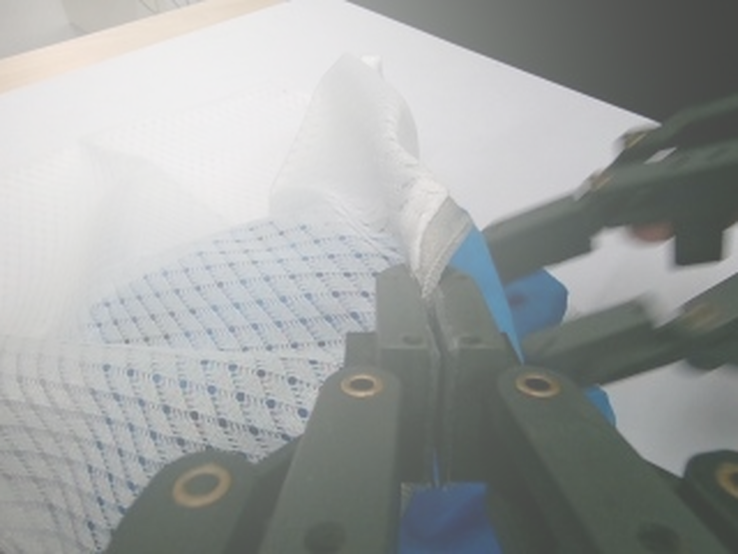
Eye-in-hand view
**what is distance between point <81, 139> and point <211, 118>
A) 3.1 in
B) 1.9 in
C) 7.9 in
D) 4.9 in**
A)

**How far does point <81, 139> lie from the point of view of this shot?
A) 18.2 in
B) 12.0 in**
B)

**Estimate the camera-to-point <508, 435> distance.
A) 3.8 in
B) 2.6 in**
B)

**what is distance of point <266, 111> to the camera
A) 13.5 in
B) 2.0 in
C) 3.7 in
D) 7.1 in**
A)

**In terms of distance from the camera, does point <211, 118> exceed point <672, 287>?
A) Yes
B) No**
A)

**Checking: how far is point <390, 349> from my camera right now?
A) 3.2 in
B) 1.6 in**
A)

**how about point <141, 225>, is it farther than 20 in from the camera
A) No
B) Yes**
A)

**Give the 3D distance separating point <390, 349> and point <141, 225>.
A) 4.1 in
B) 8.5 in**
B)

